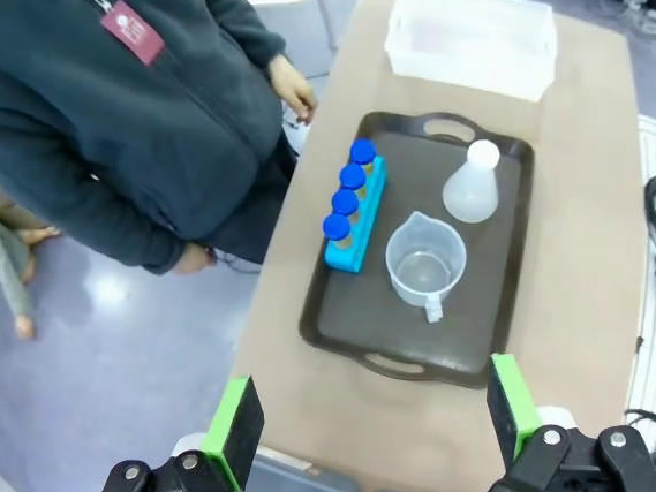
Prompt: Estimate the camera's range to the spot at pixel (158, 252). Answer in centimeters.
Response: 67.1 cm

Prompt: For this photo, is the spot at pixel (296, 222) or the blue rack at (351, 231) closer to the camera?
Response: The blue rack at (351, 231)

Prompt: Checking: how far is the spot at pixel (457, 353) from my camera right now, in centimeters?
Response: 55.3 cm

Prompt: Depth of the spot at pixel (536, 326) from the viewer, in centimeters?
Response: 54.5 cm

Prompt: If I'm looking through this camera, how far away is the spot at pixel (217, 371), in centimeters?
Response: 156.2 cm

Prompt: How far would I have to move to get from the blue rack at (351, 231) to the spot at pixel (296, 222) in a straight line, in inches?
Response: 4.8 in

